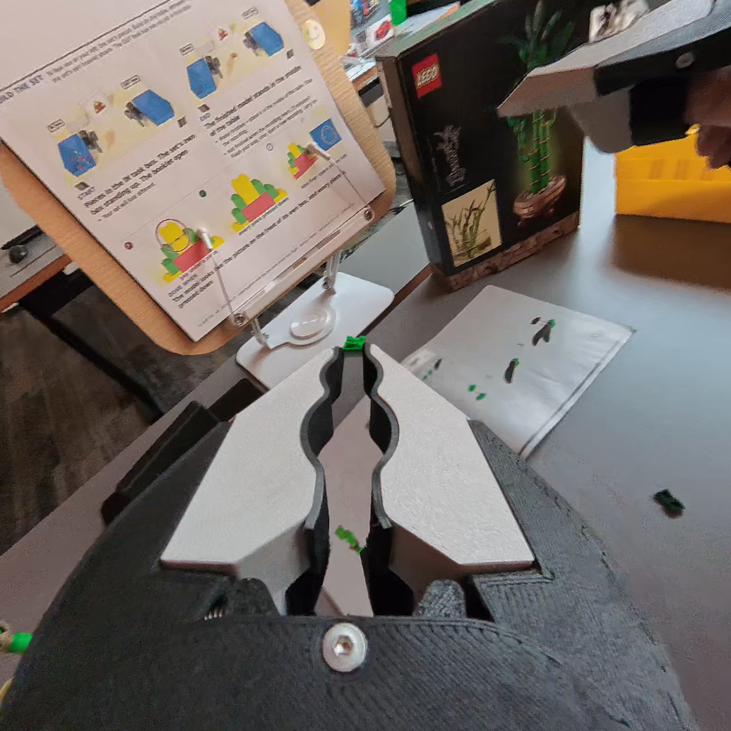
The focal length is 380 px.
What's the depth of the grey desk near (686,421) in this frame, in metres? 0.316
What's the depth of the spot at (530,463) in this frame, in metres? 0.334
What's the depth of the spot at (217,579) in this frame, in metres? 0.060
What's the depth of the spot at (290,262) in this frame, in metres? 0.417
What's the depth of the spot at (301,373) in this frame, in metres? 0.115
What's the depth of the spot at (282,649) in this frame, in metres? 0.048
